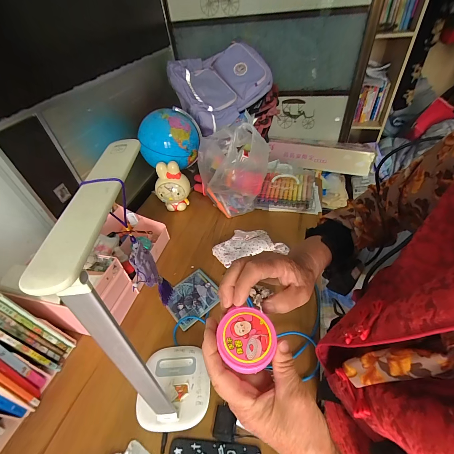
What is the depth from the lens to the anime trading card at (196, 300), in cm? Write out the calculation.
Opposite edges: (172, 316), (214, 282)
Real size across the line of sight ≈ 14.9 cm
Apparent size = √((214 − 172)² + (316 − 282)²) = 54 px
Focal length ≈ 240 px
Depth = focal length × real size ÷ apparent size = 240 × 14.9 ÷ 54 = 66.2 cm
